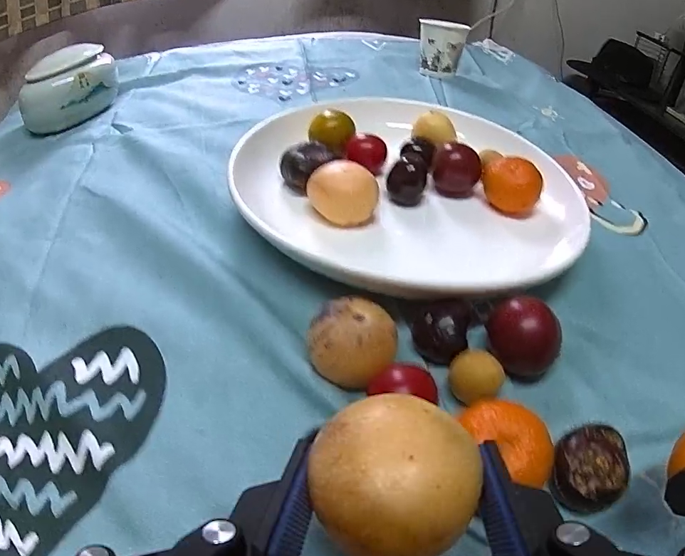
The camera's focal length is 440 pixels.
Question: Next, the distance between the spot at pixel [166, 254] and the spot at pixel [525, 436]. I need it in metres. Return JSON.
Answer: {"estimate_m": 0.231}

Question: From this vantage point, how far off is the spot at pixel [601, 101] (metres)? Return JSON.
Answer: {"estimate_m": 1.130}

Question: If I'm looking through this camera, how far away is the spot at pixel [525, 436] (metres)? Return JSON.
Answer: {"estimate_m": 0.147}

